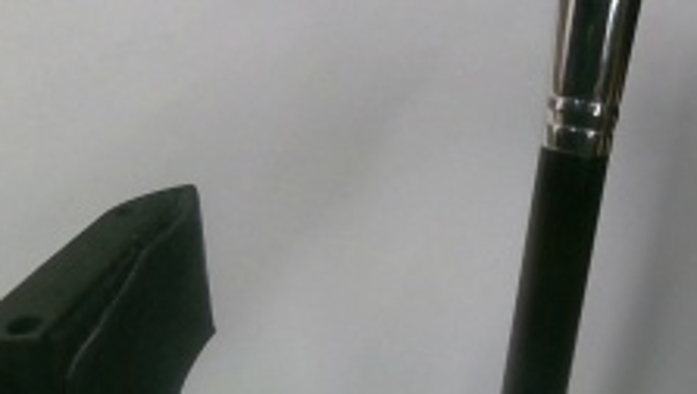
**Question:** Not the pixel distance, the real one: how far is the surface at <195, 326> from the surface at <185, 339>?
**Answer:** 3 millimeters.

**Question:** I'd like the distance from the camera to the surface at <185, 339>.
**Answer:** 90 millimeters.

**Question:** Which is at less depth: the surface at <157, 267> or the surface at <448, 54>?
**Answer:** The surface at <157, 267>.

